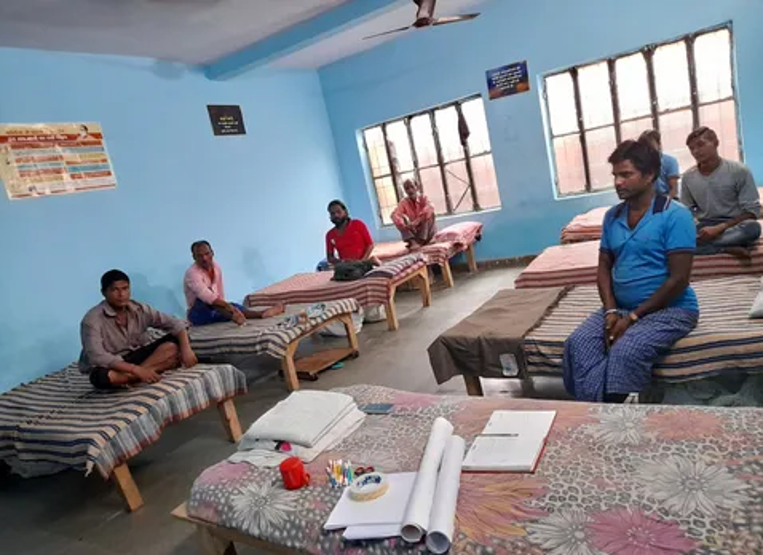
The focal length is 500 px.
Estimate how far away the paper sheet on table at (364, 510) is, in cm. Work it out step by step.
Endpoints: (324, 528), (415, 472)
Real size ≈ 31.3 cm
Apparent size = √((415 - 324)² + (528 - 472)²) = 107 px
Depth = focal length × real size / apparent size = 500 × 31.3 / 107 = 146.3 cm
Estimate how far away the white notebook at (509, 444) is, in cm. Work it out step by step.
Endpoints: (462, 469), (556, 411)
Real size ≈ 36.4 cm
Apparent size = √((556 - 462)² + (469 - 411)²) = 110 px
Depth = focal length × real size / apparent size = 500 × 36.4 / 110 = 165.5 cm
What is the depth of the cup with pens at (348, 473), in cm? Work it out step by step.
Endpoints: (326, 469), (374, 469)
Real size ≈ 16.2 cm
Apparent size = 374 - 326 = 48 px
Depth = focal length × real size / apparent size = 500 × 16.2 / 48 = 168.8 cm
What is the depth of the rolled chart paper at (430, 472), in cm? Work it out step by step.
Endpoints: (442, 416), (410, 542)
Real size ≈ 37.4 cm
Apparent size = √((442 - 410)² + (542 - 416)²) = 130 px
Depth = focal length × real size / apparent size = 500 × 37.4 / 130 = 143.8 cm
